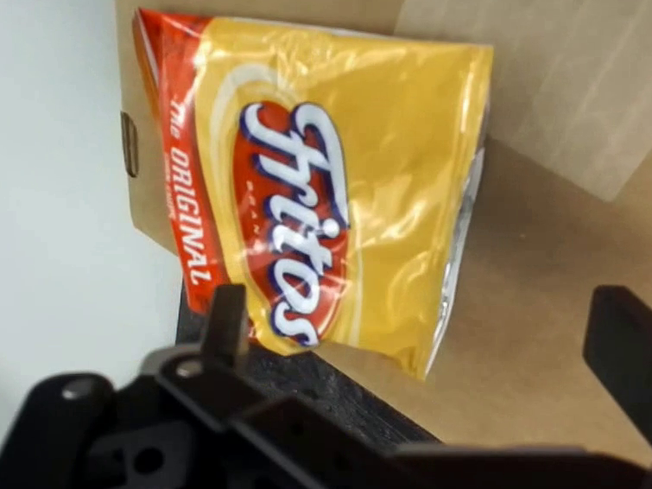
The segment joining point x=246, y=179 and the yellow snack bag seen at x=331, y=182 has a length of 3.2 centimeters.
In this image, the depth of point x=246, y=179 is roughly 20.7 centimeters.
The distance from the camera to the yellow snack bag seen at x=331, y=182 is 19.1 centimeters.
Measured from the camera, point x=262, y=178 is 20.4 centimeters away.
